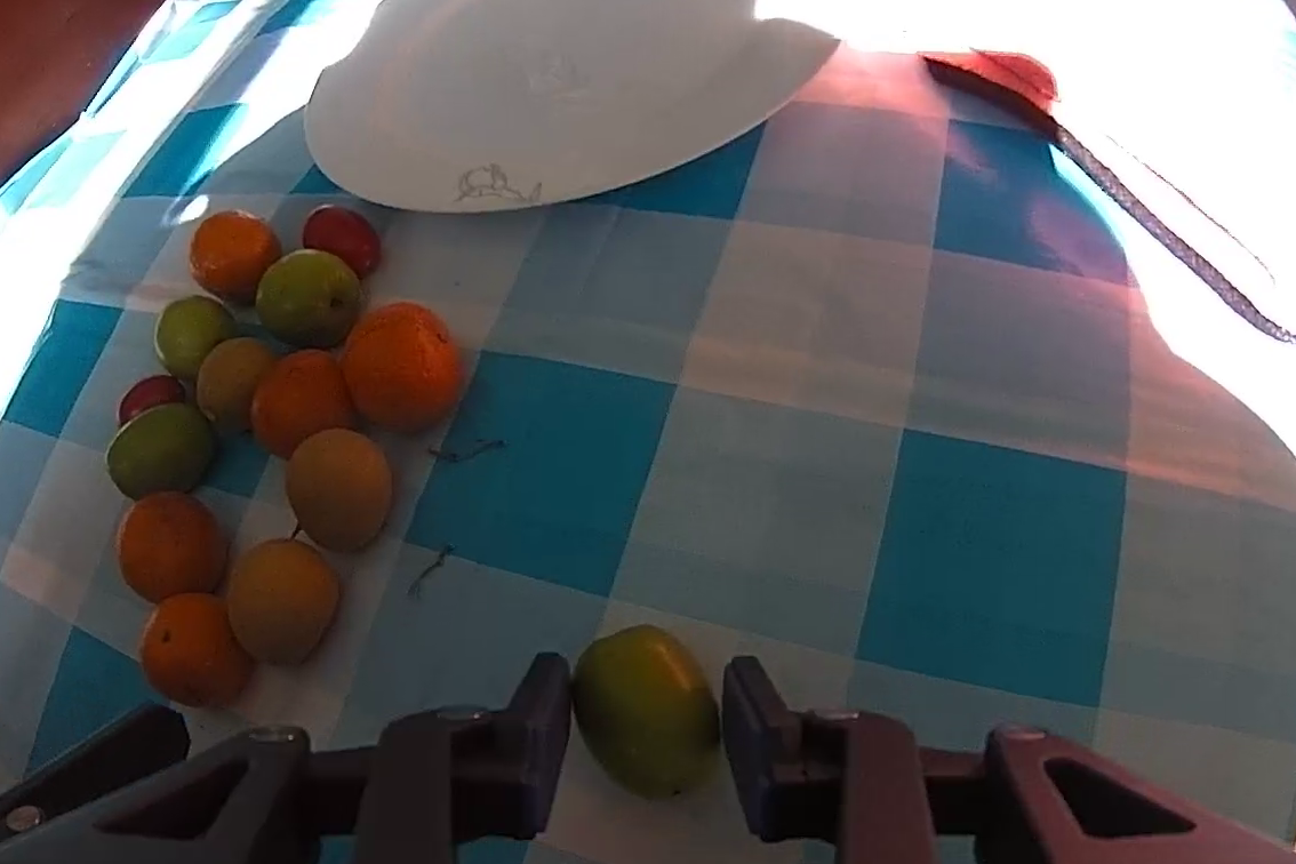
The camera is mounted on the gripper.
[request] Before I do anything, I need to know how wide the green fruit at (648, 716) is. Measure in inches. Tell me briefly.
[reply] It's about 0.9in across.
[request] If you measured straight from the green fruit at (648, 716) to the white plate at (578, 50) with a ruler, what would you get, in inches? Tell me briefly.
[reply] My estimate is 9.6in.
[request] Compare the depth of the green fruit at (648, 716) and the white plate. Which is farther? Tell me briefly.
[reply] My answer is the white plate.
